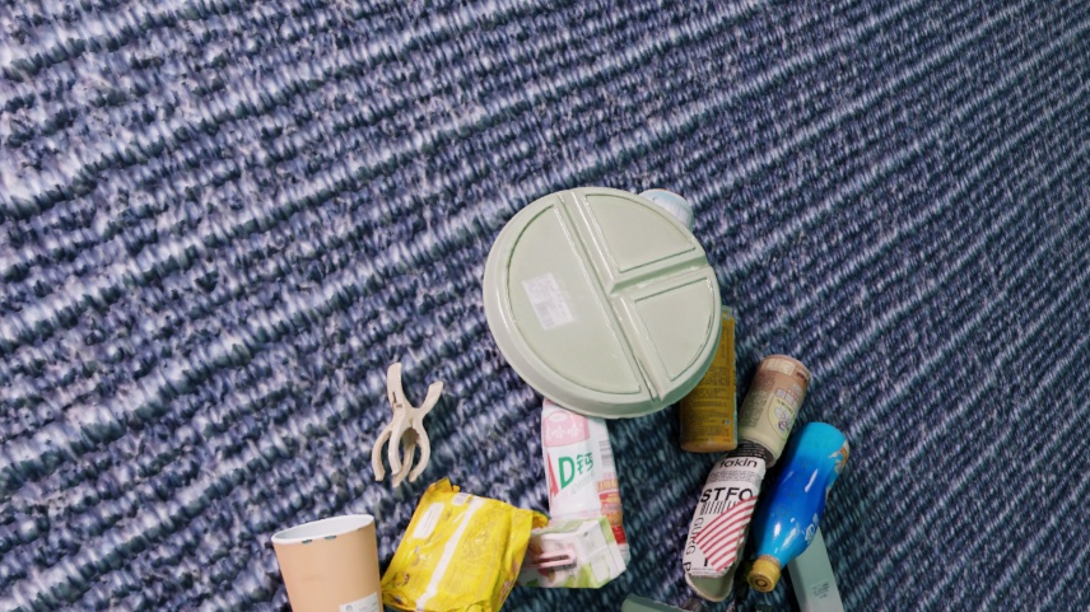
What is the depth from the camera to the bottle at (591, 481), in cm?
107.0
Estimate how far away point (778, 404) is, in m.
1.221
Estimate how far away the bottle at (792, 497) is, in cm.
123.5
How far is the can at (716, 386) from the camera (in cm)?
119.3
